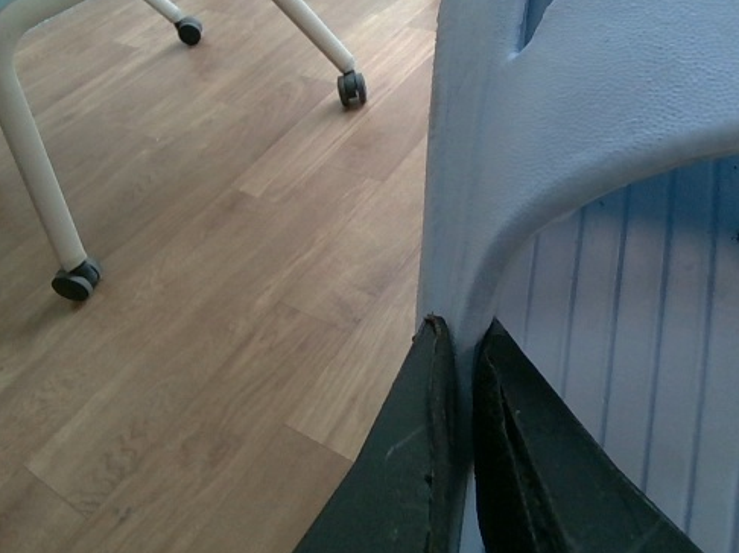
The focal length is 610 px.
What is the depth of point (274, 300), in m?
0.762
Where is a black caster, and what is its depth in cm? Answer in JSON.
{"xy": [73, 284], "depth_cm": 79.4}
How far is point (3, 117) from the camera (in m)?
0.683
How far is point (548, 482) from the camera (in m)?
0.064
